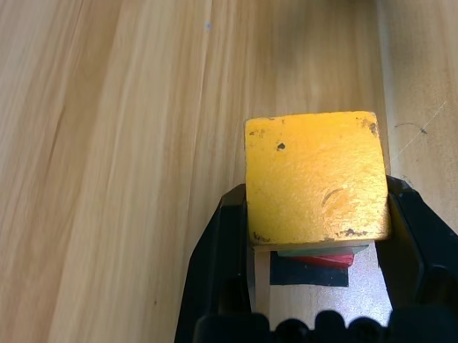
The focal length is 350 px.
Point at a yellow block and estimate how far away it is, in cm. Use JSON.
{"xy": [318, 187], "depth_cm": 10.4}
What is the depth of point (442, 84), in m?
0.26
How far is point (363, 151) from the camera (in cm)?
10.6
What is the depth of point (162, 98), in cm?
26.9
